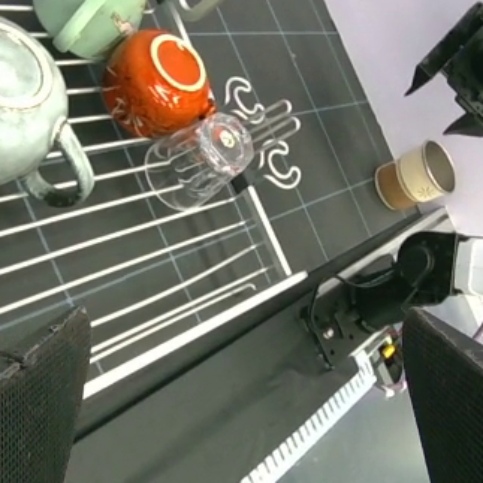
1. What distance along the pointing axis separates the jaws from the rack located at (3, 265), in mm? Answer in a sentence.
The approach depth from the fingertips to the rack located at (3, 265) is about 180 mm.
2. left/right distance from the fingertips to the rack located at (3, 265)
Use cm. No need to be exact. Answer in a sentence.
The sideways correction needed to align the end effector with the rack located at (3, 265) is 18 cm to the left.
